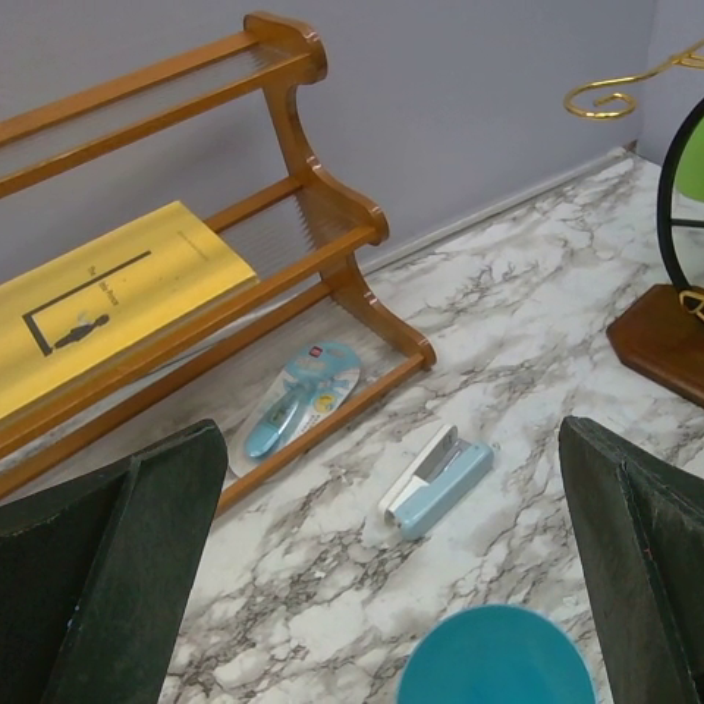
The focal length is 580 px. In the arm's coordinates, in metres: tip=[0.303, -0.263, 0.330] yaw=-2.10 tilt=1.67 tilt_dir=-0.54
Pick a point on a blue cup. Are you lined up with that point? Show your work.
Blue cup: at (496, 653)
Going straight down, the gripper lands at: (444, 644)
Offset right in the picture: about 0.023 m
Offset up in the picture: about 0.002 m
Picture right, in the arm's axes = (cos(yaw), sin(yaw)) = (cos(-2.10), sin(-2.10)) = (-0.505, -0.863)
Picture up, in the arm's axes = (-sin(yaw), cos(yaw)) = (0.863, -0.505)
Move = offset right * picture right + offset up * picture up = 0.023 * (-0.505, -0.863) + 0.002 * (0.863, -0.505) = (-0.010, -0.021) m
New position = tip + move = (0.303, -0.263) + (-0.010, -0.021) = (0.293, -0.284) m
Distance to move = sqrt((-0.010)^2 + (-0.021)^2) = 0.023 m
Lined up (within 0.02 m)? 0.023 >= 0.02, so no
